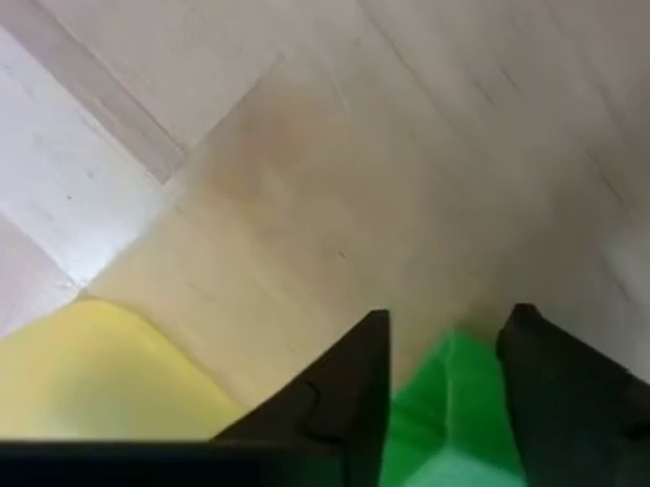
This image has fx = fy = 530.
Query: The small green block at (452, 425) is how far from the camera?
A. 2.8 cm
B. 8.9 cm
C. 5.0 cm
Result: B. 8.9 cm
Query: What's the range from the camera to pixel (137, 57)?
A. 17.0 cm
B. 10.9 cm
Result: B. 10.9 cm
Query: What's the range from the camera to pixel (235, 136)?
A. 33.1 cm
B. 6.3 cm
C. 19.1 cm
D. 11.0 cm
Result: D. 11.0 cm
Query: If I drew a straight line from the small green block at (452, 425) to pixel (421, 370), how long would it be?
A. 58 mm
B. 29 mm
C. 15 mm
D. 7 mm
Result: B. 29 mm
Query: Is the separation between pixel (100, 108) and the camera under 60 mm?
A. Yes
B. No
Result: B. No
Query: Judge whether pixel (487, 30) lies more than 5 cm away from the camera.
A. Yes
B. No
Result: A. Yes
